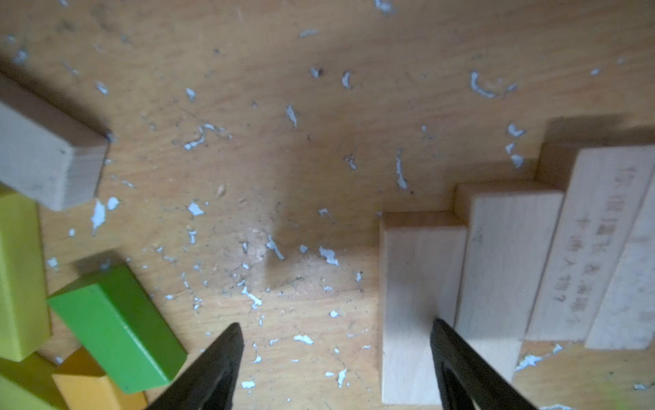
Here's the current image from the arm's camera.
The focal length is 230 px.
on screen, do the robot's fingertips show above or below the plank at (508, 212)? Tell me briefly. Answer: In the photo, the robot's fingertips are below the plank at (508, 212).
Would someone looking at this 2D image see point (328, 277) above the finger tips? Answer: Yes.
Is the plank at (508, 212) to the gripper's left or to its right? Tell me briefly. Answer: Going by the photo, right.
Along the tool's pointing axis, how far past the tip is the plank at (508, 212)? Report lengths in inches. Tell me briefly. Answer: Something like 0.3 inches.
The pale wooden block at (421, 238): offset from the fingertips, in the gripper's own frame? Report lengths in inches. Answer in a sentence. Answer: You'd move 1.3 inches to the right, 1.6 inches up and 0.3 inches forward.
